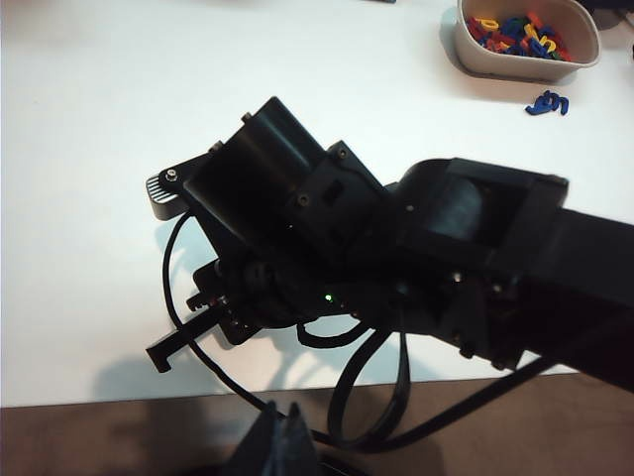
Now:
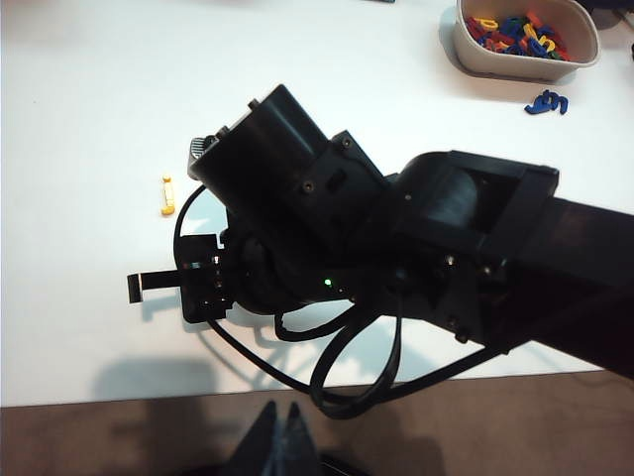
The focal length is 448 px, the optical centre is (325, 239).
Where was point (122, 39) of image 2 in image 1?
[122, 39]
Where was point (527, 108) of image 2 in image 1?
[528, 109]
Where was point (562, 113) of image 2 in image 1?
[562, 114]
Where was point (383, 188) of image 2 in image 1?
moved
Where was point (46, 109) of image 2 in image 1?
[45, 110]
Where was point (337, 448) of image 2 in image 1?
[337, 449]
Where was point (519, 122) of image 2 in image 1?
[519, 123]
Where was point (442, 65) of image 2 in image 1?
[442, 66]
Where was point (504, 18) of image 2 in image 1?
[505, 18]
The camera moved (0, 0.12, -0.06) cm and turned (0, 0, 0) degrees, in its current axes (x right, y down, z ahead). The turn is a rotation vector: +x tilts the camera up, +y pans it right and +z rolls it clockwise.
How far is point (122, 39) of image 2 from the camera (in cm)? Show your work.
In image 1: (122, 39)
Lens distortion: small
Without the rotation = (122, 39) rotated by (0, 0, 0) degrees = (122, 39)
Parallax in x = 122 − 122 = 0 px, too small to triangulate
Estimated depth ≈ 48.5 cm
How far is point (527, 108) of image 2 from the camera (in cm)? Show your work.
In image 1: (528, 109)
Lens distortion: small
Without the rotation = (528, 109) rotated by (0, 0, 0) degrees = (528, 109)
Parallax in x = 528 − 527 = 1 px, too small to triangulate
Estimated depth ≈ 56.1 cm
